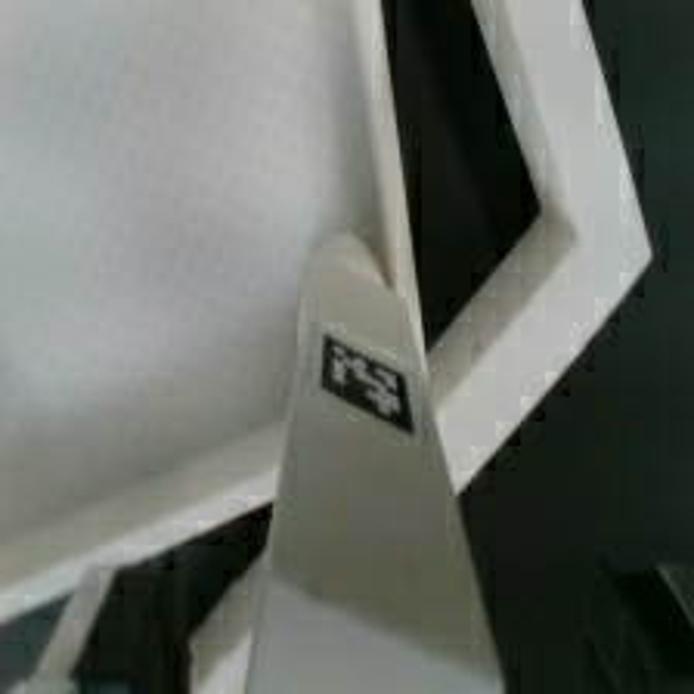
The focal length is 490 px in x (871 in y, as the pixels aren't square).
[INFO] the surface at (x=206, y=410) distance to camera: 19.5 cm.
[INFO] the surface at (x=447, y=255) range from camera: 19.7 cm.
[INFO] closer to camera (the surface at (x=255, y=246) vs the surface at (x=388, y=574)): The surface at (x=388, y=574).
[INFO] sensor-to-surface at (x=590, y=410) distance: 21.4 cm.
[INFO] the surface at (x=26, y=82) observed depth: 17.0 cm.
[INFO] depth at the surface at (x=444, y=237): 19.5 cm.
